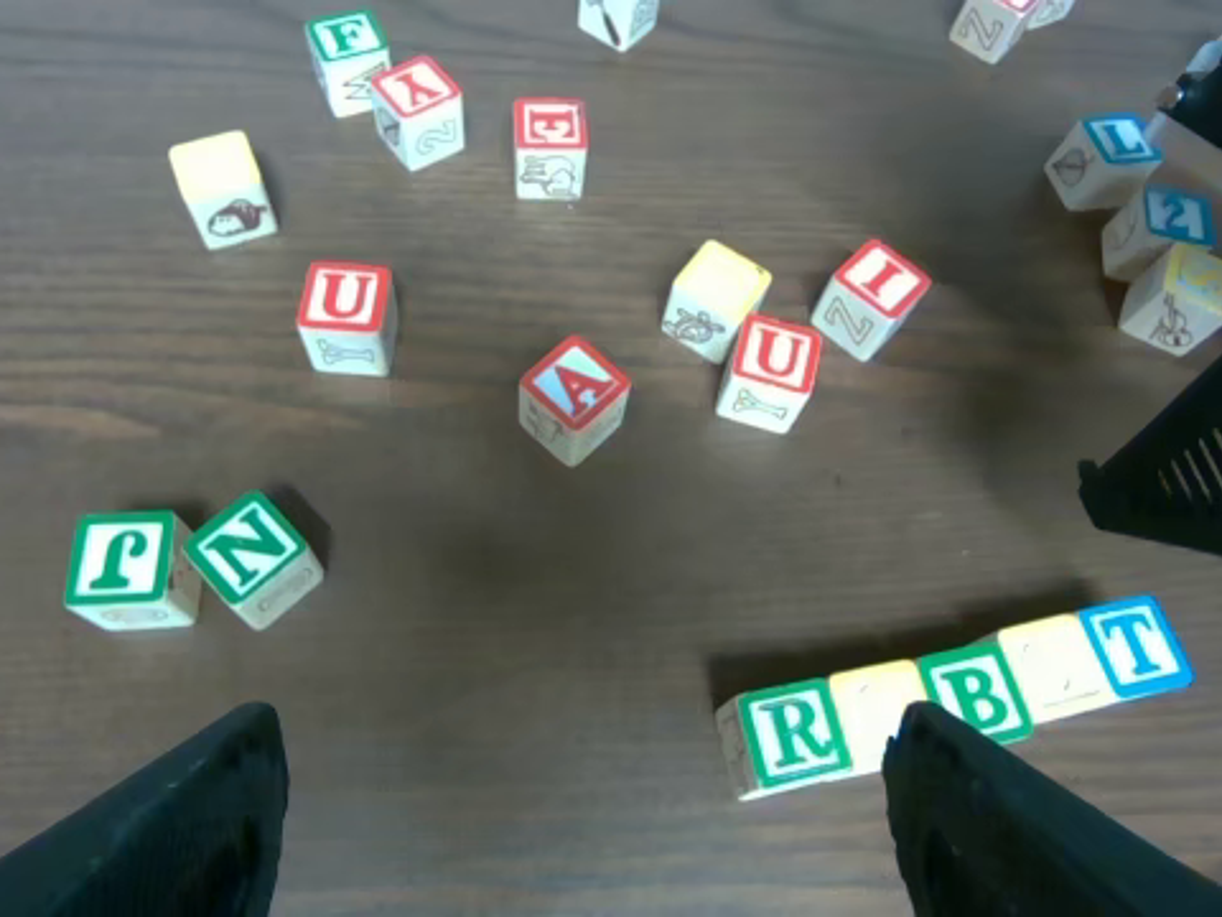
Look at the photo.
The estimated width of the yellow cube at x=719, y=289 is 0.030 metres.
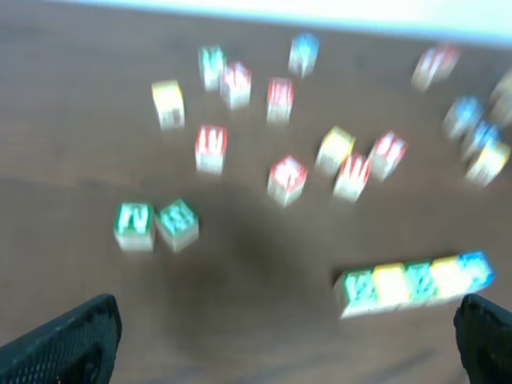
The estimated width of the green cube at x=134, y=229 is 0.033 metres.
